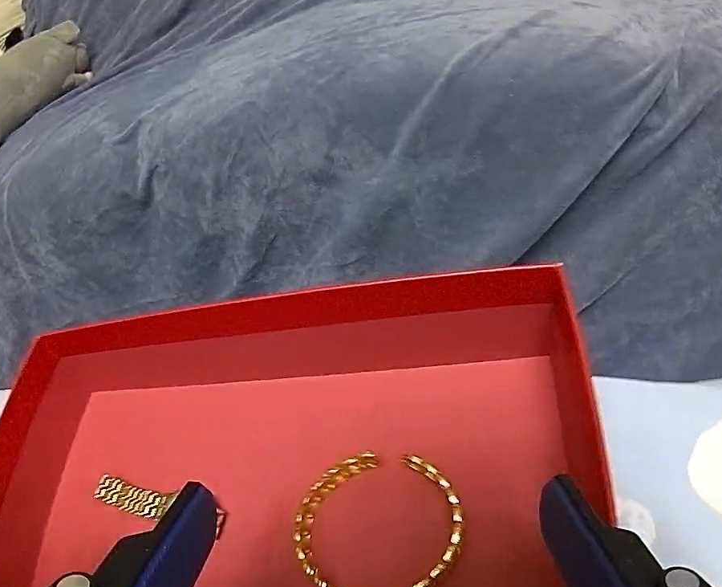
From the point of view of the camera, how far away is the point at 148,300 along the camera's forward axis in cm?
76.3

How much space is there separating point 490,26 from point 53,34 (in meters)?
0.99

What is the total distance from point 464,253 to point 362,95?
22.3cm

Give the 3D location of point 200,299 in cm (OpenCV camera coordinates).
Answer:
(-24.5, 0.5, 73.2)

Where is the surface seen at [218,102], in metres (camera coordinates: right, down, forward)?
(-0.182, -0.249, 0.587)

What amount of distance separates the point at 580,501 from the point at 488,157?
491mm

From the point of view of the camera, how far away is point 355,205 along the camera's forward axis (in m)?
0.59

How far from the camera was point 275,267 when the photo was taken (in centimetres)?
66.8

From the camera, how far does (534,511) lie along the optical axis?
147mm

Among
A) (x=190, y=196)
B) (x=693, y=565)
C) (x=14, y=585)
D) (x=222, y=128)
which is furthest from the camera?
(x=190, y=196)

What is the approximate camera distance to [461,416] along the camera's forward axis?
0.591 ft

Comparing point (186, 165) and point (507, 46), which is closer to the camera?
point (507, 46)

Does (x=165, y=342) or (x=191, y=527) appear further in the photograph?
(x=165, y=342)

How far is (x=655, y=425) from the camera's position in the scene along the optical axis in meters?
0.16

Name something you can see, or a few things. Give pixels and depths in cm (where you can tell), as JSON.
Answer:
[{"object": "bangle", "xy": [378, 534]}, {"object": "band", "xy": [132, 497]}, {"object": "tray", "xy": [293, 316], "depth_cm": 19.1}]

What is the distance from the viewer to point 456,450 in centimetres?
17.1

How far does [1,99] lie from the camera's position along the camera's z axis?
790mm

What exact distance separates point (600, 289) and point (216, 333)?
0.50 m
